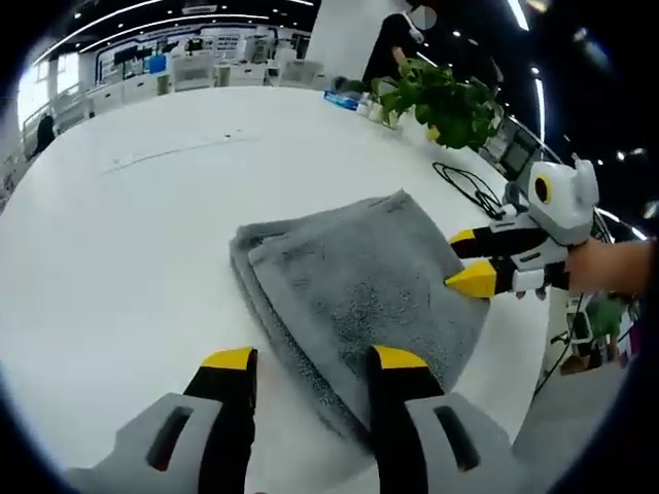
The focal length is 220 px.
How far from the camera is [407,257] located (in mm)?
166

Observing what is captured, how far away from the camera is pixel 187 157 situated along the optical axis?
9.49 inches

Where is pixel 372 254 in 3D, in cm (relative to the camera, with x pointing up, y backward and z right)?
(-0.3, -15.6, 3.5)

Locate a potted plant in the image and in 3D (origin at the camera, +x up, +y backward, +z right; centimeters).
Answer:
(442, 99), at (38.8, -39.6, 30.4)

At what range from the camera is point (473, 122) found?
38.8cm

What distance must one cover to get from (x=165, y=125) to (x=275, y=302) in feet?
1.51

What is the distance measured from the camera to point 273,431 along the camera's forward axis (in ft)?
0.31

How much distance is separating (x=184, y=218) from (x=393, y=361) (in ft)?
0.67

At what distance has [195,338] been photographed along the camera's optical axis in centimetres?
11.7

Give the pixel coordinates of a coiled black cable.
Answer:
(474, 186)

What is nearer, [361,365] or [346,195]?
[361,365]

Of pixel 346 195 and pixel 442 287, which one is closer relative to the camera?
pixel 442 287

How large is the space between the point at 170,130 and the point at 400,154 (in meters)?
0.50

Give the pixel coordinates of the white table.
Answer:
[124, 237]

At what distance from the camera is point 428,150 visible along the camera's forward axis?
1.947ft

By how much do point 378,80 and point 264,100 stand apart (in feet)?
1.18

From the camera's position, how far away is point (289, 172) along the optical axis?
10.50 inches

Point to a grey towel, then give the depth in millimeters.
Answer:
[354,282], 139 millimeters

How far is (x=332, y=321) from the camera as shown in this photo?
120mm

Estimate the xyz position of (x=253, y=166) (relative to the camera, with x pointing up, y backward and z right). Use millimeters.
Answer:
(110, -259, -90)

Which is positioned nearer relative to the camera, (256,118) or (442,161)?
(256,118)
